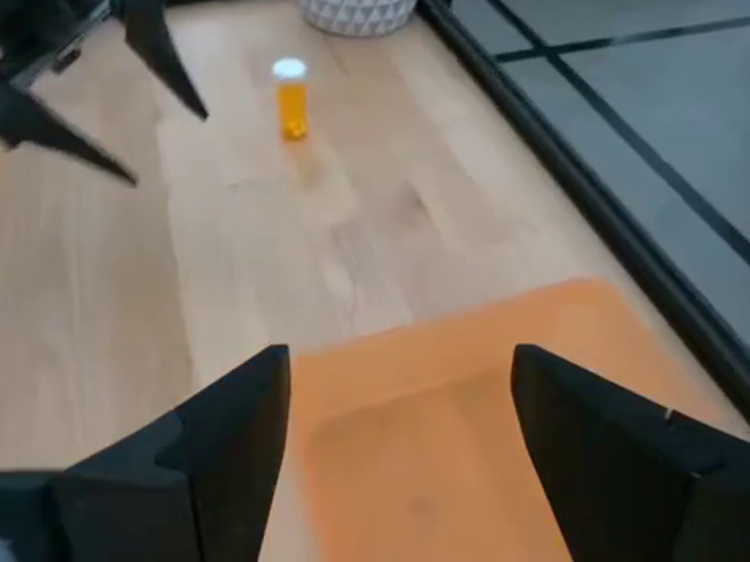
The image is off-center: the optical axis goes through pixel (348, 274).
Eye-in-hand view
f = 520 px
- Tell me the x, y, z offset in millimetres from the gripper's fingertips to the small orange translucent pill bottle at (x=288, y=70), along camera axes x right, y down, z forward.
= (-58, -176, 292)
